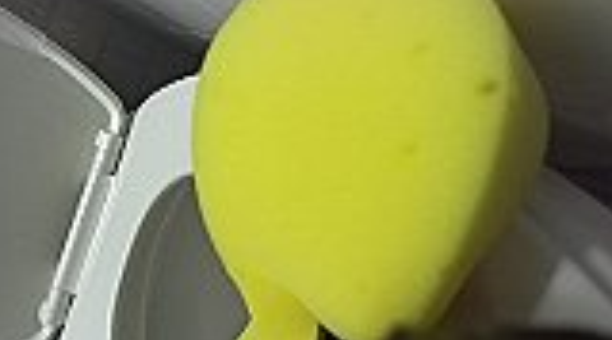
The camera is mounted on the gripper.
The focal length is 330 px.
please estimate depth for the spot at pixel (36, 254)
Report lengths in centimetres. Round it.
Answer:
34 centimetres
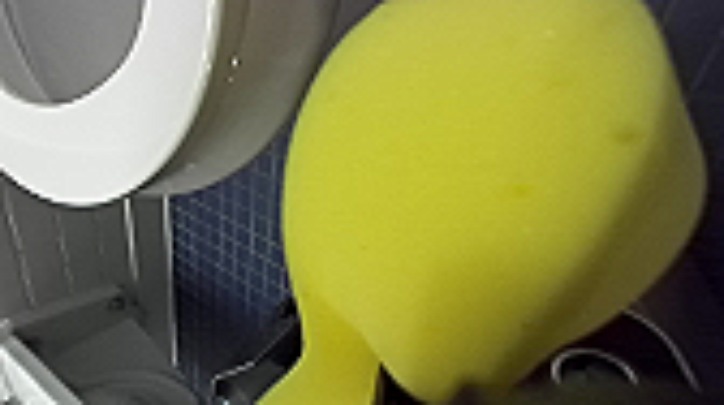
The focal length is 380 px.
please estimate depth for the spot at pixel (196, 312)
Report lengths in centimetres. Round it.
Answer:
115 centimetres
